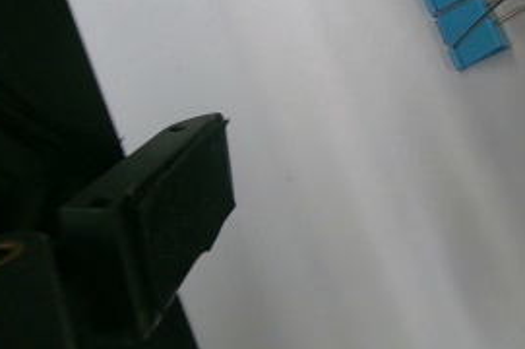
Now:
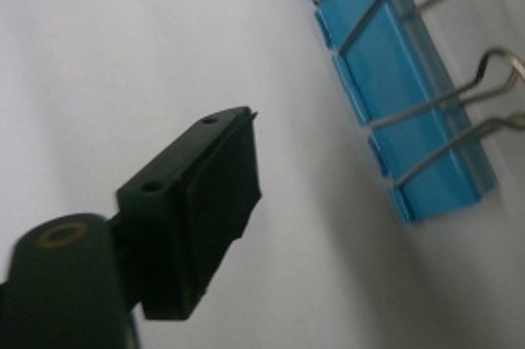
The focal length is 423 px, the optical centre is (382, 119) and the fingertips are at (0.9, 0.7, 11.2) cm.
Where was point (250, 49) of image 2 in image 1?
out of view
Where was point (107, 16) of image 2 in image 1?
out of view
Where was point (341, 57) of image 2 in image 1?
out of view
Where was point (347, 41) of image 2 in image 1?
out of view
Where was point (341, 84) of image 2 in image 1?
out of view
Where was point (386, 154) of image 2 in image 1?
[445, 29]
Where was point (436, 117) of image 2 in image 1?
[477, 0]
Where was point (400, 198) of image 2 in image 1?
[453, 55]
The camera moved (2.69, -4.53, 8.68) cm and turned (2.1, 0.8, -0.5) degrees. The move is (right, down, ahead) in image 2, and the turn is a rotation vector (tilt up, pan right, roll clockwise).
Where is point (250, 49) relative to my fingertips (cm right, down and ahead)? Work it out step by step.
Same point in image 1: out of view, so can't triangulate
Estimated depth: about 13.2 cm
Right of the camera = (x - centre x) * depth / focal length = (250 - 382) * 13.2 / 423 = -4.1 cm
Down from the camera = (y - centre y) * depth / focal length = (49 - 119) * 13.2 / 423 = -2.2 cm
From the fingertips = (right, down, depth) - fingertips = (-4.1, -2.2, 13.2) - (0.9, 0.7, 11.2) = (-5.0, -2.9, 2.0) cm
Would the fingertips close on that exact spot? no
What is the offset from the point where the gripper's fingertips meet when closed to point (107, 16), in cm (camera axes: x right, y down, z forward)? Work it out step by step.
Same point in image 1: out of view, so can't triangulate
Estimated depth: about 13.7 cm
Right of the camera = (x - centre x) * depth / focal length = (107 - 382) * 13.7 / 423 = -8.9 cm
Down from the camera = (y - centre y) * depth / focal length = (16 - 119) * 13.7 / 423 = -3.3 cm
From the fingertips = (right, down, depth) - fingertips = (-8.9, -3.3, 13.7) - (0.9, 0.7, 11.2) = (-9.8, -4.0, 2.5) cm
Would the fingertips close on that exact spot? no
